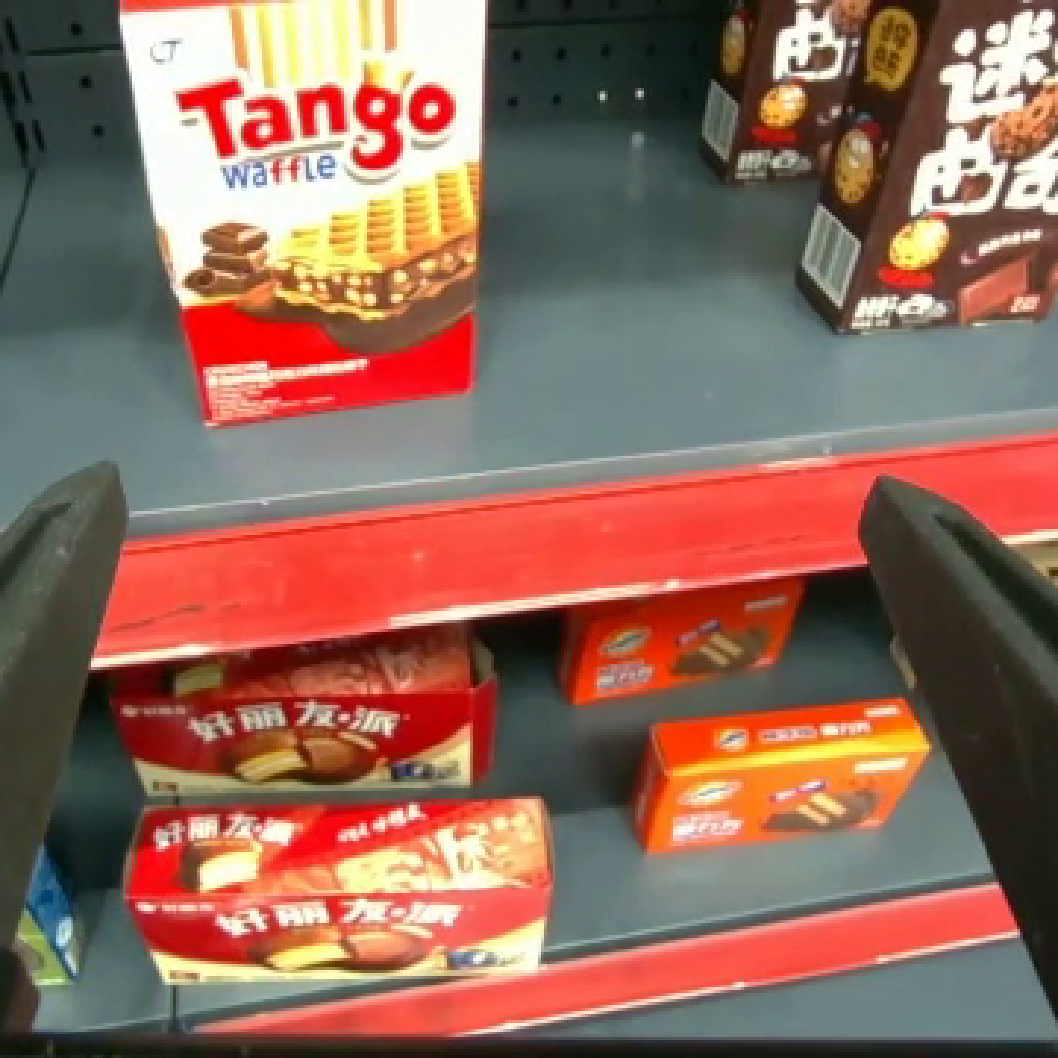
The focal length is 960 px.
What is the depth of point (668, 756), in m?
0.580
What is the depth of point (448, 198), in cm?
29.2
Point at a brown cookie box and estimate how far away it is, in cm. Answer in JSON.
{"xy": [1003, 86], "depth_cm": 30.7}
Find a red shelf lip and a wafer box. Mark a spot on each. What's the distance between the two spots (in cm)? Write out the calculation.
Red shelf lip: at (233, 589), depth ≈ 29.8 cm
Wafer box: at (357, 891), depth ≈ 49.7 cm
Gap across the image ≈ 17.2 cm
Depth gap = 49.7 − 29.8 = 19.9 cm
Total distance = √(gap across the image² + depth gap²) = √(17.2² + 19.9²) = 26.3 cm
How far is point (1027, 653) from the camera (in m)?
0.088
